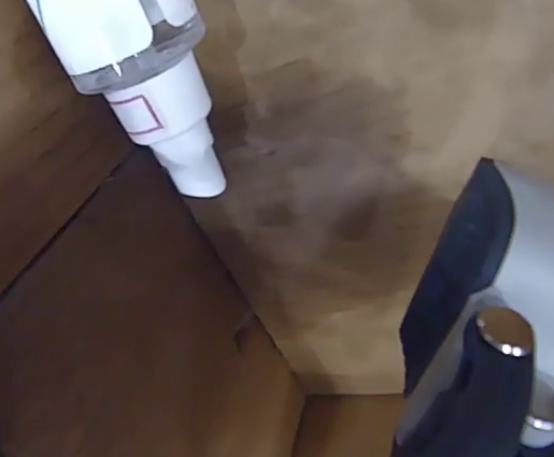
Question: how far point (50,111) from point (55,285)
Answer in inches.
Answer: 1.9 in.

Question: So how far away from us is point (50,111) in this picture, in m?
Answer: 0.143 m.

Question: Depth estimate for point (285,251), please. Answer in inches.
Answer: 7.9 in.

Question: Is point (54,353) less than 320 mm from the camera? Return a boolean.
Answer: True

